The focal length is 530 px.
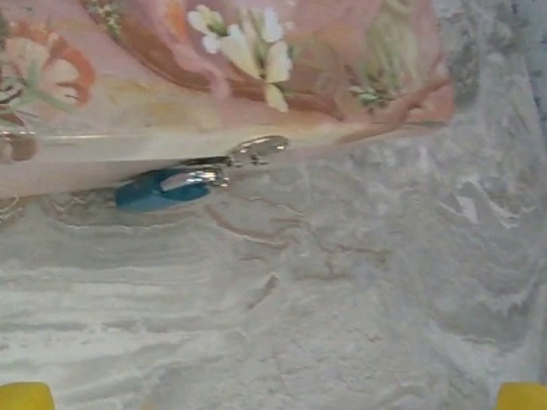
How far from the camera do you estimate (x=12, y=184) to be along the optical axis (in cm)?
15.2

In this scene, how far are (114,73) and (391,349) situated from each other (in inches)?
9.96

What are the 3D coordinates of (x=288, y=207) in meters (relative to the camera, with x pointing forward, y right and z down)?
(0.275, 0.008, 0.001)

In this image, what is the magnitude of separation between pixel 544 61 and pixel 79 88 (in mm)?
655

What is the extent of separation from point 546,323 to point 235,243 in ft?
1.27

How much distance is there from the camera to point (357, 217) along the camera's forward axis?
315 mm

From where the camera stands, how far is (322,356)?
272 millimetres

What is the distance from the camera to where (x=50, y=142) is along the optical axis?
10.3 cm

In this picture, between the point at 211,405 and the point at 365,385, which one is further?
the point at 365,385

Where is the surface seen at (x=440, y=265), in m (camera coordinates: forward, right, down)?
(0.376, 0.118, 0.043)

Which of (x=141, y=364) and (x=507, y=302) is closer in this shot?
(x=141, y=364)

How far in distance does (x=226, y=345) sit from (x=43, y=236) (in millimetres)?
91

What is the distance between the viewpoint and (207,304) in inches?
8.94

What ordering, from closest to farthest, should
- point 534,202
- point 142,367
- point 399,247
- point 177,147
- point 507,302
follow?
point 177,147, point 142,367, point 399,247, point 507,302, point 534,202

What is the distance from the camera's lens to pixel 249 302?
0.800 feet

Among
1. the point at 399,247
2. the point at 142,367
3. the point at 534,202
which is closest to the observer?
the point at 142,367

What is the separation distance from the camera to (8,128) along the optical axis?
0.10 metres

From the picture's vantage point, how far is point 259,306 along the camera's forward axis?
248 mm

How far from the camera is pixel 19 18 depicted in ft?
0.34

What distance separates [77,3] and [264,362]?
0.586 feet

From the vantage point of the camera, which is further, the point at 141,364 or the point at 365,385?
the point at 365,385

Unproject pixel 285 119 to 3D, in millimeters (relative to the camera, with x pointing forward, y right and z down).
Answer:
(153, 3, -25)

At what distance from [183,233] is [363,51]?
0.338 feet
